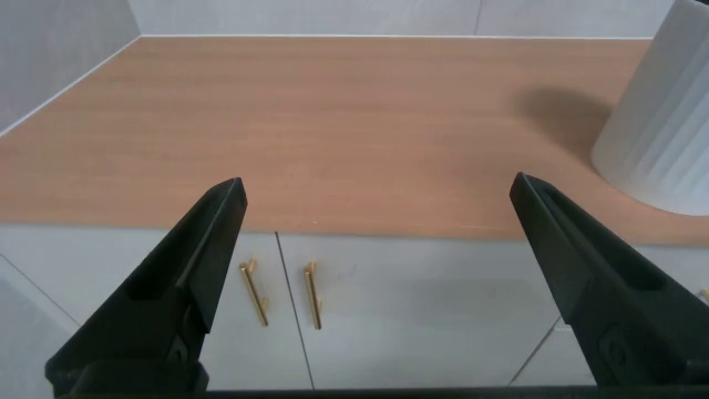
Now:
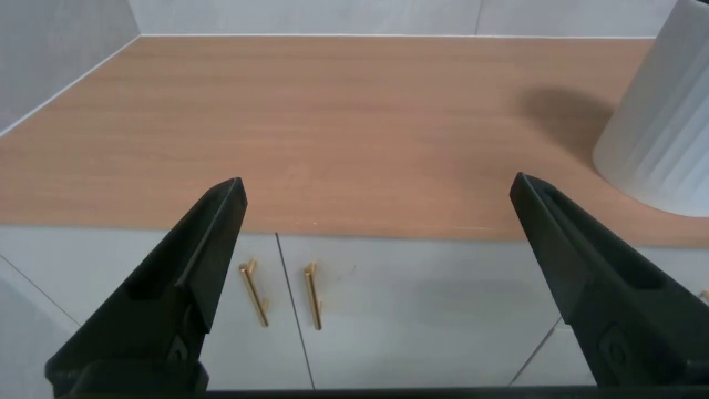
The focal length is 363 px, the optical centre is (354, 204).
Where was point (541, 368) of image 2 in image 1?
[540, 368]
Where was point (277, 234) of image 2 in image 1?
[277, 233]
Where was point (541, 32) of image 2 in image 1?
[540, 33]
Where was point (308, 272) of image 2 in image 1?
[308, 271]
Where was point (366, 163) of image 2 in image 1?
[366, 162]
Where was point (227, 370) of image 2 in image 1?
[227, 371]
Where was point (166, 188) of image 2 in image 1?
[167, 188]
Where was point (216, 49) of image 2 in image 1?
[216, 49]
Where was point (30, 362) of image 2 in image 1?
[28, 362]
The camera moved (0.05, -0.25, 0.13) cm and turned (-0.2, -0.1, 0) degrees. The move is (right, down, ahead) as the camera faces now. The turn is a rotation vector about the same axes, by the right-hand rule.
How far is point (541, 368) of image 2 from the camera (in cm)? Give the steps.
In image 1: (540, 368)
Lens distortion: small
Corrected for the turn = (540, 368) rotated by (0.2, 0.1, 0) degrees = (541, 367)
Shift in y = 367 - 368 = -1 px, too small to triangulate
Estimated depth ≈ 72.4 cm
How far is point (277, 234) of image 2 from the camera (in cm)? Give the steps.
In image 1: (277, 233)
Lens distortion: small
Corrected for the turn = (277, 233) rotated by (0.2, 0.1, 0) degrees = (278, 232)
Shift in y = 232 - 234 = -2 px, too small to triangulate
Estimated depth ≈ 41.9 cm
